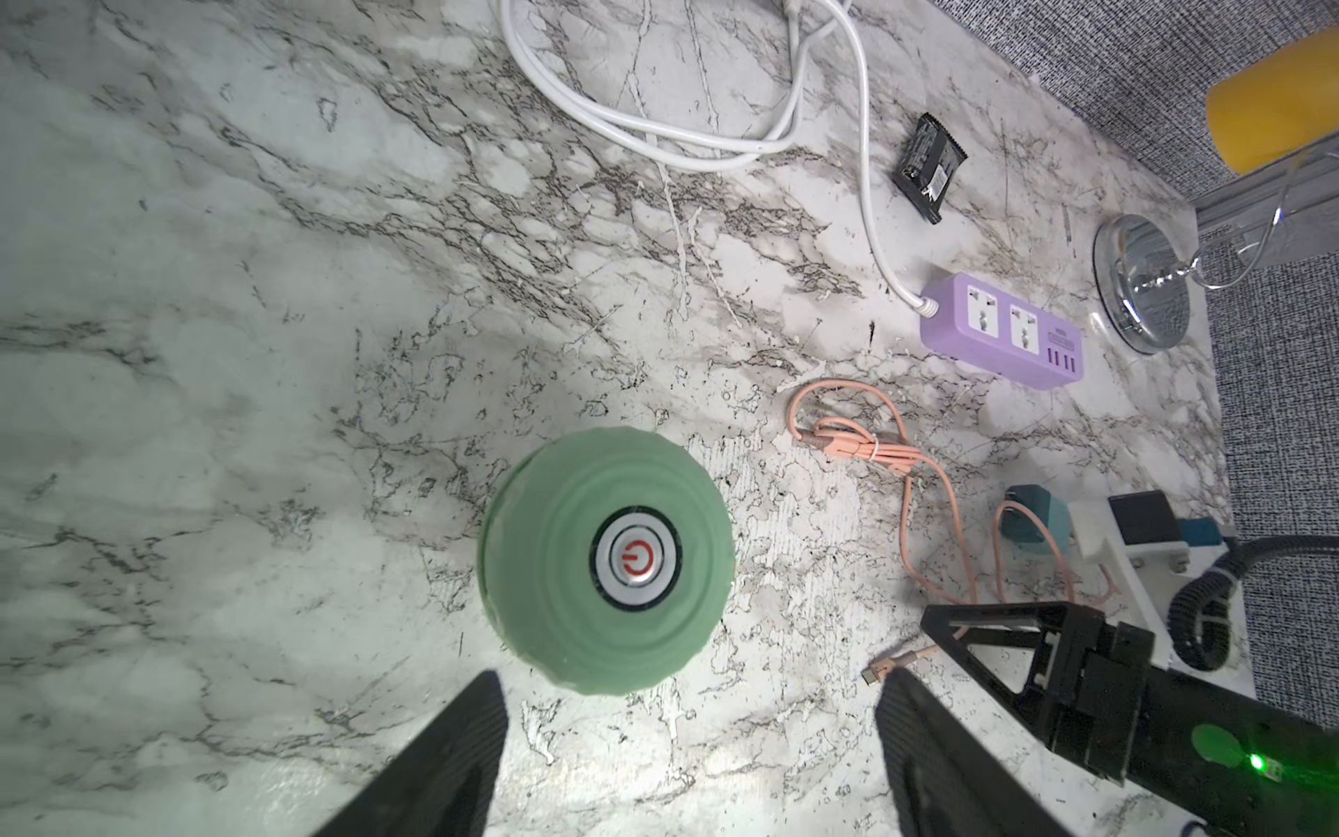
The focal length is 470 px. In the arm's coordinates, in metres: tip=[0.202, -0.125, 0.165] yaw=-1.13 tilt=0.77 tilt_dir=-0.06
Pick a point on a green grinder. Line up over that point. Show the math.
Green grinder: at (607, 545)
Going straight down, the gripper lands at: (625, 644)
Gap right in the image: about -0.008 m
Gap up in the image: about 0.026 m
Image right, in the arm's axes = (cos(yaw), sin(yaw)) = (cos(-1.13), sin(-1.13)) = (0.427, -0.904)
Image up, in the arm's axes = (-sin(yaw), cos(yaw)) = (0.904, 0.427)
Move = gap right * image right + gap up * image up = -0.008 * (0.427, -0.904) + 0.026 * (0.904, 0.427) = (0.020, 0.018) m
New position = tip + move = (0.202, -0.125) + (0.020, 0.018) = (0.222, -0.107) m
Distance to move = sqrt(0.020^2 + 0.018^2) = 0.027 m
Already lined up (within 0.02 m)? 0.027 >= 0.02, so no
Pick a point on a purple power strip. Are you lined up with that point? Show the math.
Purple power strip: at (987, 329)
Going straight down, the gripper lands at: (625, 644)
Gap right in the image: about 0.306 m
Gap up in the image: about 0.163 m
Image right, in the arm's axes = (cos(yaw), sin(yaw)) = (cos(-1.13), sin(-1.13)) = (0.427, -0.904)
Image up, in the arm's axes = (-sin(yaw), cos(yaw)) = (0.904, 0.427)
Move = gap right * image right + gap up * image up = 0.306 * (0.427, -0.904) + 0.163 * (0.904, 0.427) = (0.278, -0.207) m
New position = tip + move = (0.202, -0.125) + (0.278, -0.207) = (0.480, -0.332) m
Distance to move = sqrt(0.278^2 + (-0.207)^2) = 0.347 m
Lined up (within 0.02 m)? 0.347 >= 0.02, so no
